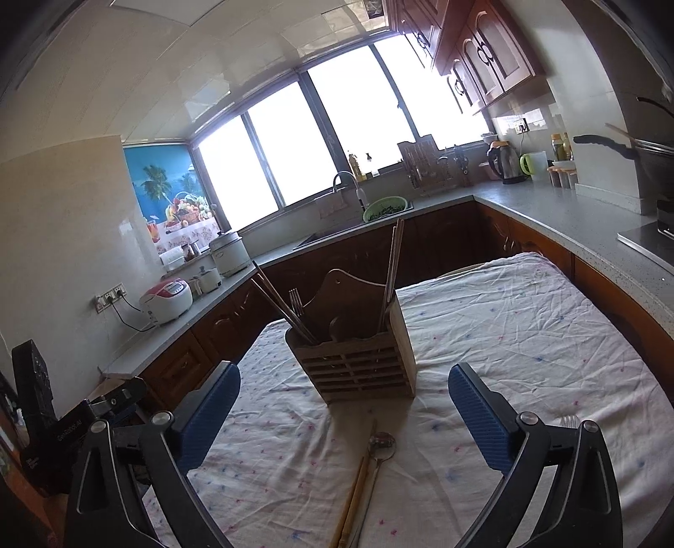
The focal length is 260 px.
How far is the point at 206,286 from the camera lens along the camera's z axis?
1.527 meters

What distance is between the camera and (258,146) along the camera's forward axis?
6.805 ft

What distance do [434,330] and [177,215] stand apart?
2.297 m

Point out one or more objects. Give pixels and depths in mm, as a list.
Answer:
- metal spoon (381, 447): 259 mm
- fork (296, 302): 382 mm
- slatted wooden utensil holder (358, 371): 336 mm

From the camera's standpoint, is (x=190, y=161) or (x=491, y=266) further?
(x=190, y=161)

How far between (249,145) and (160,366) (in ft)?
6.852

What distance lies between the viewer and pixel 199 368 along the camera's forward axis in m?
1.092

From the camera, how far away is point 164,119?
144.6 cm

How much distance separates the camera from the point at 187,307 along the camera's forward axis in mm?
1296

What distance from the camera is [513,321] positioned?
1.214ft

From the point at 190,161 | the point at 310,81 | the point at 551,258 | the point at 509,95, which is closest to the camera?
the point at 551,258

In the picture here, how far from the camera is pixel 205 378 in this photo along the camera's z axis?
110.3cm

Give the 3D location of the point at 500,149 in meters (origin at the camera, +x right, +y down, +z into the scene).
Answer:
(0.897, -0.797, 1.114)

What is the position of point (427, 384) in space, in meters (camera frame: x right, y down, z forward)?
(0.122, 0.136, 0.342)

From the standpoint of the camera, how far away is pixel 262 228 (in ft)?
7.457

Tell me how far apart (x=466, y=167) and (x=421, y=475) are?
176.0 cm

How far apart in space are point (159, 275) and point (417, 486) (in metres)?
1.919

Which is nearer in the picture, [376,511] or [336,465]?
[376,511]
